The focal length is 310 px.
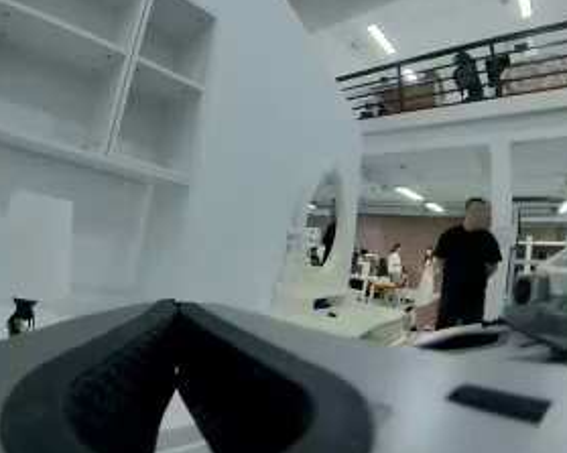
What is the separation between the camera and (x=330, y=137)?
211.5 centimetres

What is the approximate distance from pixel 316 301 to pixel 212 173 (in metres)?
1.00

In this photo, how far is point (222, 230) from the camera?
137.8 centimetres

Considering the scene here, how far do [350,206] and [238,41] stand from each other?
146.9cm

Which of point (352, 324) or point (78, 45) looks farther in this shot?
point (352, 324)

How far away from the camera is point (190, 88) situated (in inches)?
35.79

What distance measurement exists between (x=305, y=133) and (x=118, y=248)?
1302mm

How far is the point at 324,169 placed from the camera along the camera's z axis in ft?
6.56

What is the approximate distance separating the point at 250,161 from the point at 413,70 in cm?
450.7

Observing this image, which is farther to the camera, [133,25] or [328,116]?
[328,116]

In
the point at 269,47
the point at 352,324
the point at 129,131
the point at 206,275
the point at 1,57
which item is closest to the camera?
the point at 1,57

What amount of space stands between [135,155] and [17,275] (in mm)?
722

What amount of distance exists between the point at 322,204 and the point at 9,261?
1.90 m

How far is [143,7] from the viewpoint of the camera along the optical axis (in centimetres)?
70.4

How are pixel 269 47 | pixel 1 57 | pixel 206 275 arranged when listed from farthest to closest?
pixel 269 47 → pixel 206 275 → pixel 1 57

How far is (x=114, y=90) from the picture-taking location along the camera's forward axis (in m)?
0.69

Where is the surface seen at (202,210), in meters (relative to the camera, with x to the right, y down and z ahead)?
(-0.332, -0.061, 1.263)

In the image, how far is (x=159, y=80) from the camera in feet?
2.78

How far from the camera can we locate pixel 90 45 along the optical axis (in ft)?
2.08

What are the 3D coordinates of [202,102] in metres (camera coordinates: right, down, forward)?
(-0.251, -0.403, 0.926)

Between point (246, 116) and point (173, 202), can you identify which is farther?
point (246, 116)

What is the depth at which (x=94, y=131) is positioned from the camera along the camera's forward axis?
746 mm

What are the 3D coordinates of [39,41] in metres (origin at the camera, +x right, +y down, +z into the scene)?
(-0.679, -0.524, 0.583)
